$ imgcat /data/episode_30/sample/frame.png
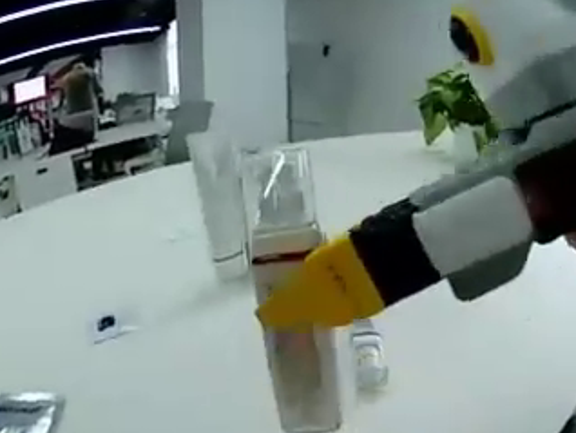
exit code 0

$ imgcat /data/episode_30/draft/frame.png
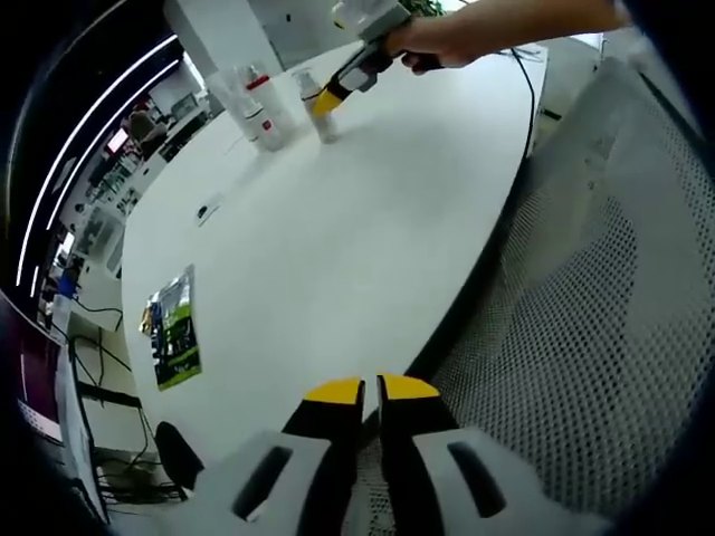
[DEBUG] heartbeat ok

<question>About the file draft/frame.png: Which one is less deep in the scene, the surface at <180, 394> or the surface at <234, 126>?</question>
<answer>The surface at <180, 394>.</answer>
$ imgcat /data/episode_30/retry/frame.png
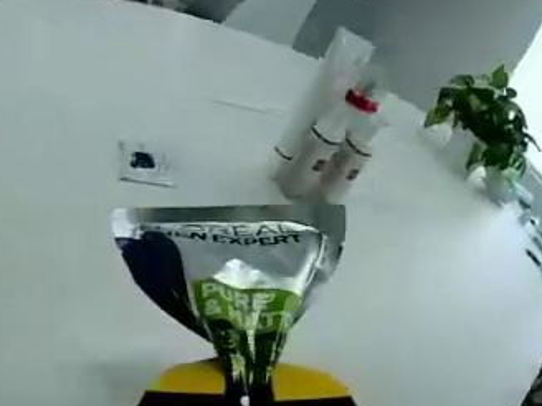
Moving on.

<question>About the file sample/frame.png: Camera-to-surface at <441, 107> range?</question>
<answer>1023 millimeters.</answer>
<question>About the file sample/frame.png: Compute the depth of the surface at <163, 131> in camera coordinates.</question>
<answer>2438 millimeters.</answer>
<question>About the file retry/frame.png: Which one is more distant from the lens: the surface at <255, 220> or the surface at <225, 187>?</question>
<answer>The surface at <225, 187>.</answer>
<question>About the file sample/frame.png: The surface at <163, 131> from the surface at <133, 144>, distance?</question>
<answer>398 millimeters.</answer>
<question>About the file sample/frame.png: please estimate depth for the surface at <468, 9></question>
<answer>115 millimeters.</answer>
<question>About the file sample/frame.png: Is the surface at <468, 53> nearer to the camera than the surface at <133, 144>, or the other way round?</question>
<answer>The surface at <468, 53>.</answer>
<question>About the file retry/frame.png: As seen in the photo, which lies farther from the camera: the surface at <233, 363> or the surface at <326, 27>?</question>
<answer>The surface at <326, 27>.</answer>
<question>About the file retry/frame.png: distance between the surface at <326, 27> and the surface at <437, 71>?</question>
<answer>1384 millimeters.</answer>
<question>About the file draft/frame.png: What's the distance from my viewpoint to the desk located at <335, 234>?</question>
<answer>226 millimeters.</answer>
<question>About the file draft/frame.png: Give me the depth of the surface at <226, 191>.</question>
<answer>339 millimeters.</answer>
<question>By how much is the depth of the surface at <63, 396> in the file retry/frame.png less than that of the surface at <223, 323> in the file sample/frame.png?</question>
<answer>246 millimeters.</answer>
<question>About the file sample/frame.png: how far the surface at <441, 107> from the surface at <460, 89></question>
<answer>104 millimeters.</answer>
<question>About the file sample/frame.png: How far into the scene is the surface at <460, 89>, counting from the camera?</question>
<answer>926 millimeters.</answer>
